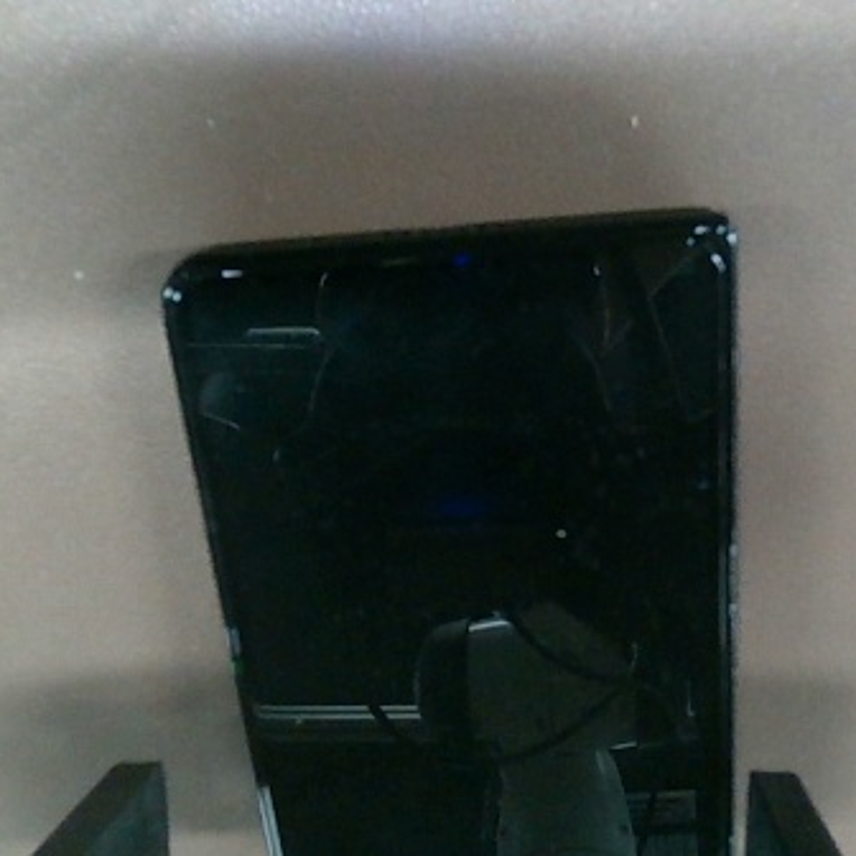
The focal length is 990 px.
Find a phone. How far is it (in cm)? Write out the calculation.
Position in the image: (459, 431)
Edges: (228, 629), (733, 623)
Apparent span = √((733 − 228)² + (629 − 623)²) = 505 px
Real span ≈ 7.0 cm
Depth = focal length × real span / apparent span = 990 × 7.0 / 505 = 13.7 cm
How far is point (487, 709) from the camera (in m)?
0.14
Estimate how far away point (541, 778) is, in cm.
14.5
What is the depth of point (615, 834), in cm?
14.9
